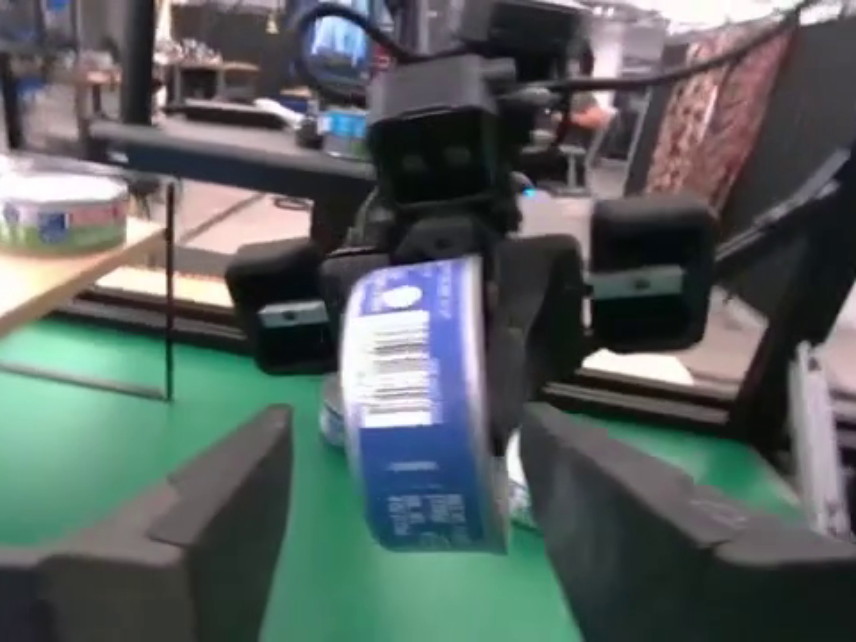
The can near (423, 402) sits 5.3 inches from the camera.
Seen from the wrist camera, the can near (423, 402) is offset from the fingertips by 0.2 inches to the right.
